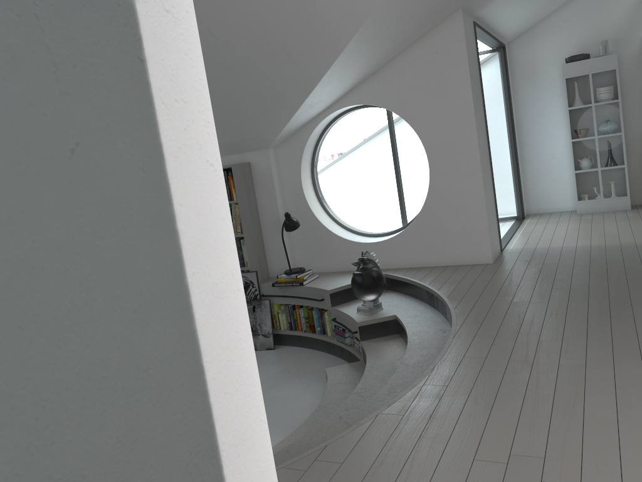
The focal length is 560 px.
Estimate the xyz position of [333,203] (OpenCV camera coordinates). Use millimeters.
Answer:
(618, -1022, 26723)

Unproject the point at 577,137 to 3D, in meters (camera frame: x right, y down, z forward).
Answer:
(12.61, -4.26, 27.37)

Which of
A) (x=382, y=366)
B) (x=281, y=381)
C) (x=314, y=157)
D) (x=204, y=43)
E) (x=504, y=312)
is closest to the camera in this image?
(x=504, y=312)

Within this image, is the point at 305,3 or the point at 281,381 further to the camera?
the point at 281,381

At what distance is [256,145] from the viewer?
619 centimetres

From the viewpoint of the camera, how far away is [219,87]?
524 cm

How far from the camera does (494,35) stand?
688 centimetres

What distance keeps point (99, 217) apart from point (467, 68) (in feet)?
16.3

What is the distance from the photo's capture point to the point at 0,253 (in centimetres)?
68

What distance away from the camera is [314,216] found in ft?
20.5

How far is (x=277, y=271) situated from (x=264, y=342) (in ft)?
2.73

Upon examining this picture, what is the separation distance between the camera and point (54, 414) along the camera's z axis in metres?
0.73

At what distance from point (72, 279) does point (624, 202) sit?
7.74 m

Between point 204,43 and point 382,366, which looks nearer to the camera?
point 382,366

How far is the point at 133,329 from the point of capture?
86cm

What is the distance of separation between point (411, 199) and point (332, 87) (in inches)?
1490

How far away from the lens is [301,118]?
5775 mm

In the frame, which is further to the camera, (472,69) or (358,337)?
(472,69)

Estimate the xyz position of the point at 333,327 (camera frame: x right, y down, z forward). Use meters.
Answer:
(0.13, 1.02, 5.49)

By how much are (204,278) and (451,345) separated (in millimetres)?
2755

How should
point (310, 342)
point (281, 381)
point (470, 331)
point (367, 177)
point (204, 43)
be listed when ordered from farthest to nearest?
1. point (367, 177)
2. point (310, 342)
3. point (281, 381)
4. point (204, 43)
5. point (470, 331)

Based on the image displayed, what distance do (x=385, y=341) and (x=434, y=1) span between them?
289cm

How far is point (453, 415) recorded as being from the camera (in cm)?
261
